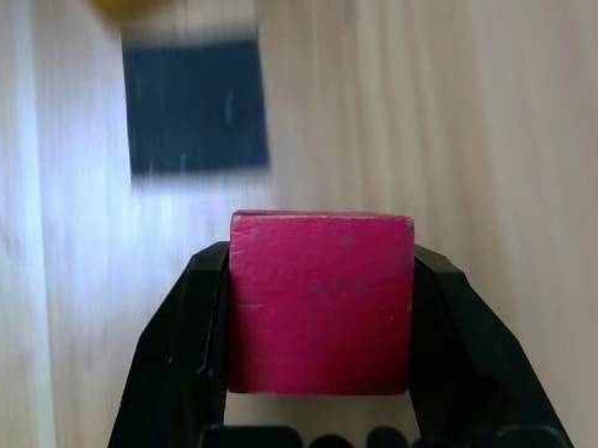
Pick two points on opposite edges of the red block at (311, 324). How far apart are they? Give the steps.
Real size ≈ 4.3 cm
Edge pixels: (308, 395), (317, 213)
Size in pixels = √((317 - 308)² + (395 - 213)²) = 182 px
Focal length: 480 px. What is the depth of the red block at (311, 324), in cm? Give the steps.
Distance from the camera = focal length × real size / size in pixels = 480 × 4.3 / 182 = 11.3 cm
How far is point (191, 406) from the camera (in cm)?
7.8
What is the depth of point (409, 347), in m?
0.114
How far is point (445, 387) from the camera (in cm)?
9.0
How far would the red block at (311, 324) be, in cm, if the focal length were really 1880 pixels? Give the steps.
Distance from the camera = focal length × real size / size in pixels = 1880 × 4.3 / 182 = 44.4 cm
